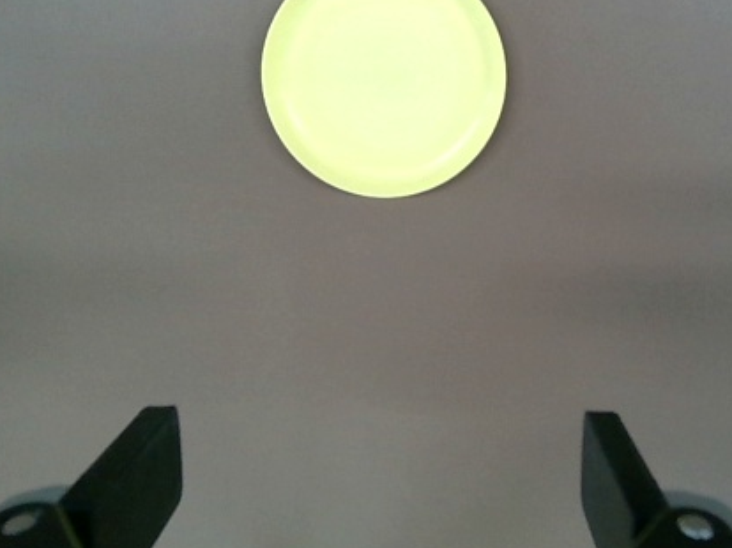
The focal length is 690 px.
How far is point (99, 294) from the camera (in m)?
0.573
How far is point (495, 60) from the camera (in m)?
0.512
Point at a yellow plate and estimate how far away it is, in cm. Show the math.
Pixel: (384, 78)
Edge pixels: (262, 74), (504, 74)
Apparent span = 504 - 262 = 242 px
Physical span: about 18.3 cm
Distance from the camera = focal length * physical span / apparent span = 690 * 18.3 / 242 = 52.2 cm
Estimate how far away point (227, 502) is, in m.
0.616
